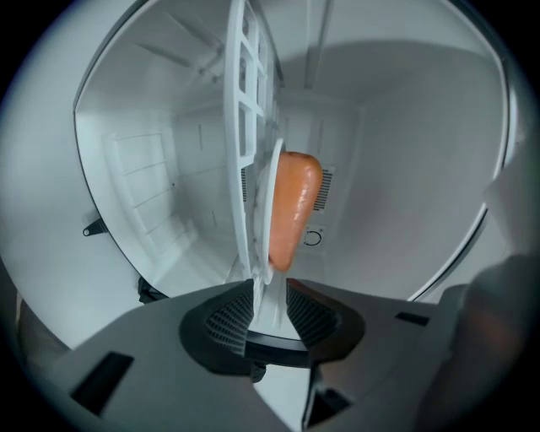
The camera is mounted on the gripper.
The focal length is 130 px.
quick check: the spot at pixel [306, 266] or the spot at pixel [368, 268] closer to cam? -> spot at pixel [368, 268]
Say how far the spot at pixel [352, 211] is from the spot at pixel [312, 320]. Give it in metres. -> 0.209
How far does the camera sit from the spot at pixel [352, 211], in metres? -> 0.214
